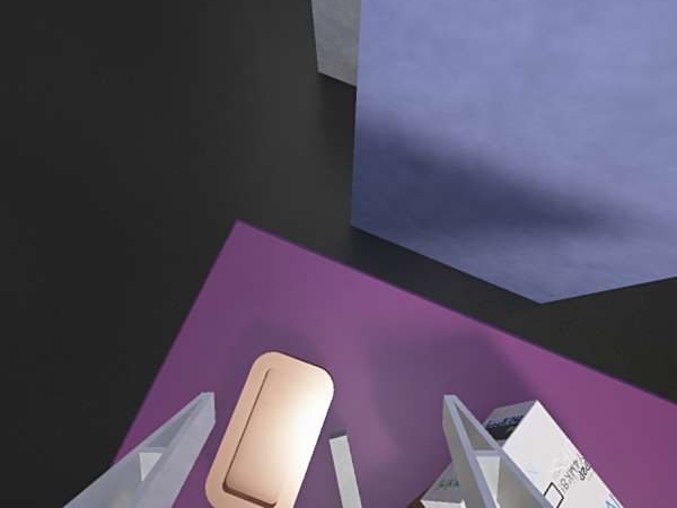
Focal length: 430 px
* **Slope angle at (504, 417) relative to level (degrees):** 90°
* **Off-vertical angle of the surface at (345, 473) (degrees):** 90°
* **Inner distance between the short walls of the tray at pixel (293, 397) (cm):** 7 centimeters
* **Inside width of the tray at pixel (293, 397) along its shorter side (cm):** 3 centimeters
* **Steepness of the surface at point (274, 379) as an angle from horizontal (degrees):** 0°
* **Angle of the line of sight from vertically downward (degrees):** 12°
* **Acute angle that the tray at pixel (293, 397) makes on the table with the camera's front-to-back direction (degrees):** 24°
